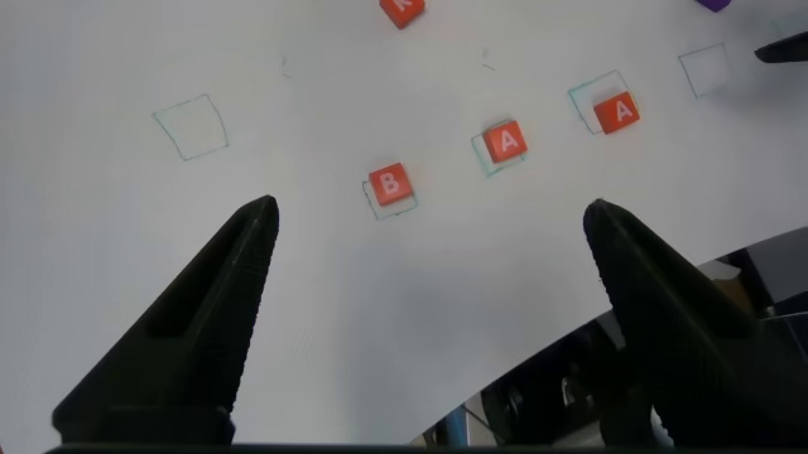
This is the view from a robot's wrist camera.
object width the block at (615, 111) (centimeters): 3.3
estimated depth of the block at (615, 111) (centimeters): 37.8
